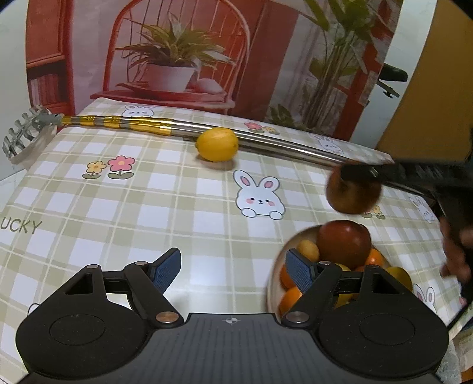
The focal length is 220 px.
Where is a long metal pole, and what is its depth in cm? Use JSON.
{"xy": [266, 141], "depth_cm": 38.7}
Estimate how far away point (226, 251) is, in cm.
23.4
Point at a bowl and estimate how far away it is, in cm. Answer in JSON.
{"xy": [273, 283], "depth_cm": 19.1}
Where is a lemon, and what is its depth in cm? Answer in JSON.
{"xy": [217, 144], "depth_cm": 31.2}
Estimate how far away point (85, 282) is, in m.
0.075
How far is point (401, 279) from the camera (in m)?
0.183
